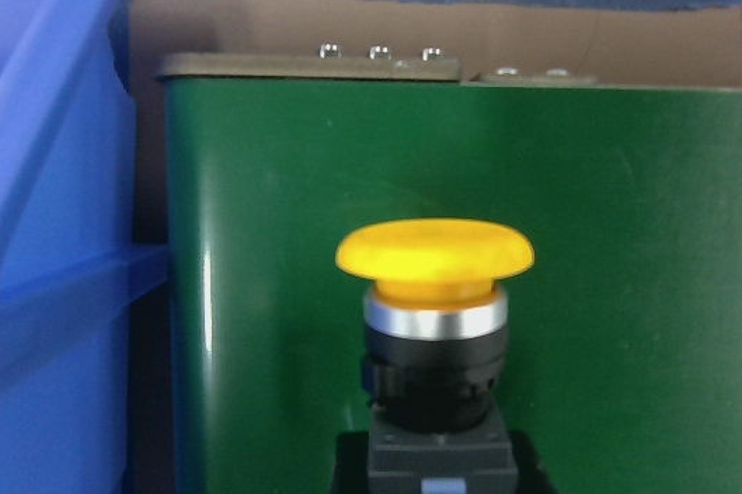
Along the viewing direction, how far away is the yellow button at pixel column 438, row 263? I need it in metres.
0.121m

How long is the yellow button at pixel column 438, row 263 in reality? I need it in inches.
1.5in

